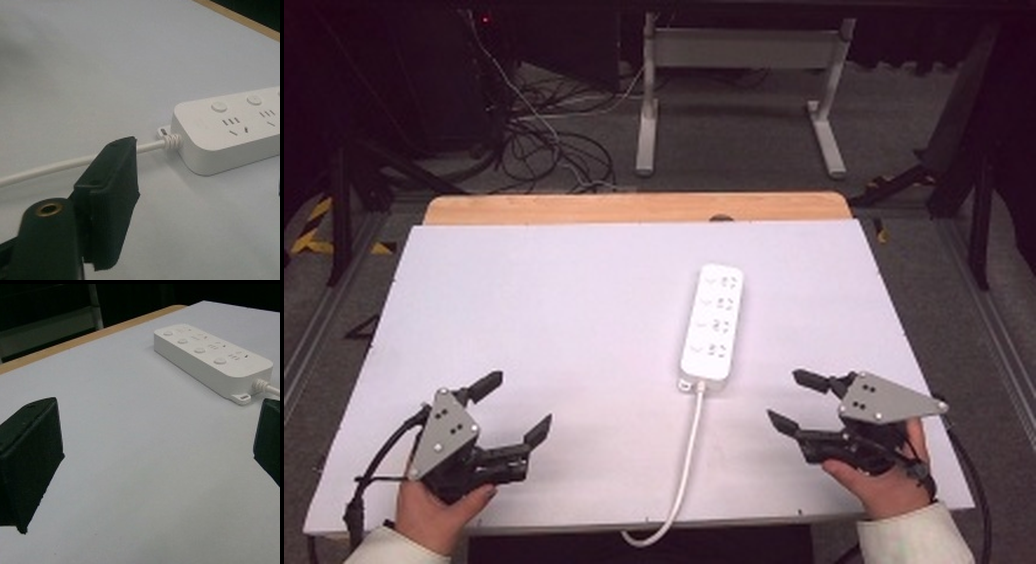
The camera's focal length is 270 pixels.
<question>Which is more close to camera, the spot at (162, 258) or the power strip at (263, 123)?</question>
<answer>spot at (162, 258)</answer>
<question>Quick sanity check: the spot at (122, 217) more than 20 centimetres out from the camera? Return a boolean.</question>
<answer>False</answer>
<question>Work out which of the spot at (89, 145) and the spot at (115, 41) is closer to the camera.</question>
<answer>spot at (89, 145)</answer>
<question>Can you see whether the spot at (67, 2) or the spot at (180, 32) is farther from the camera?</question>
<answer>spot at (67, 2)</answer>
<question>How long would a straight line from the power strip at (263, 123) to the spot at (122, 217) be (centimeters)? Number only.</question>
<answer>18.5</answer>
